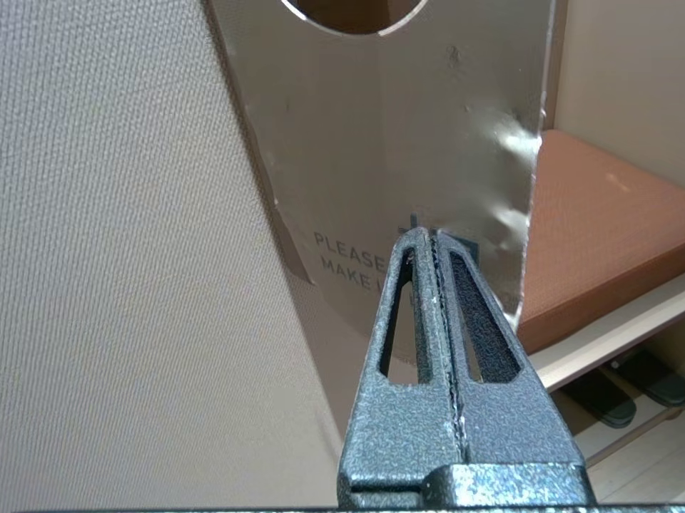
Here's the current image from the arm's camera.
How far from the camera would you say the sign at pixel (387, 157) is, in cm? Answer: I'd estimate 12.7 cm.
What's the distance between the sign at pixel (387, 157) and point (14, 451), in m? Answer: About 0.212 m apart.
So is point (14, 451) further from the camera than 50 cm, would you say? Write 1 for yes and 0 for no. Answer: 0
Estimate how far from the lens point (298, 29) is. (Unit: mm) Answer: About 131 mm from the camera.
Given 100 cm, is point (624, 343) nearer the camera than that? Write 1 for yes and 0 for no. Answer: 1
